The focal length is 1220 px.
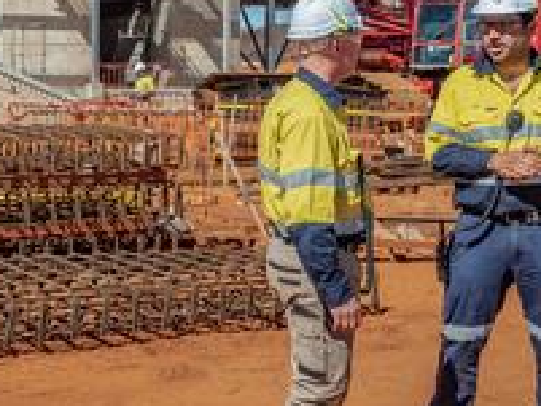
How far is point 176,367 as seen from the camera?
7.11 m

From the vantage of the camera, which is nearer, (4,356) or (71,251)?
(4,356)

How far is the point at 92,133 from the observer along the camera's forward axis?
32.5ft

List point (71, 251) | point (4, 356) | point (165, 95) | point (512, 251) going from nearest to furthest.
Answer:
point (512, 251) < point (4, 356) < point (71, 251) < point (165, 95)

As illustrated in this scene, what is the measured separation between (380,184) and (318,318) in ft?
26.9

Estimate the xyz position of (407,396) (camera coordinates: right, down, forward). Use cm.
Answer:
(69, 100, 663)

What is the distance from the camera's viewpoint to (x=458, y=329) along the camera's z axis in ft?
16.3

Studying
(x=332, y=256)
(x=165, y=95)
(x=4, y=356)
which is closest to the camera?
(x=332, y=256)

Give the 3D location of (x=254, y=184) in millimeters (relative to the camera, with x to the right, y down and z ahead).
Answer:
(-218, -243, 15793)

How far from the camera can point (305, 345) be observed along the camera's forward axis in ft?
14.0

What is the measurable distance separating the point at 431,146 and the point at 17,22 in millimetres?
24806

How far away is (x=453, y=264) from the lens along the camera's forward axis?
199 inches

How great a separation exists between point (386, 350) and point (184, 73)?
24008 millimetres

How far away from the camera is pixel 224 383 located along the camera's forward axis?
22.2 feet

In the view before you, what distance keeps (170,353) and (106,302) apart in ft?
1.76

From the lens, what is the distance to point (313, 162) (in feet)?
13.8

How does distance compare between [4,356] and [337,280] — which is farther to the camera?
[4,356]

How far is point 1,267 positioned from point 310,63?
461 centimetres

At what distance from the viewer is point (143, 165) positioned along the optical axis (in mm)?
10180

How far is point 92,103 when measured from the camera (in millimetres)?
16146

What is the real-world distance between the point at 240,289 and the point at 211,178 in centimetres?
797

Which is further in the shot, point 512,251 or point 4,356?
point 4,356

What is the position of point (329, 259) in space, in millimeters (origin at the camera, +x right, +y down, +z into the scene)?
(190, 187, 4193)
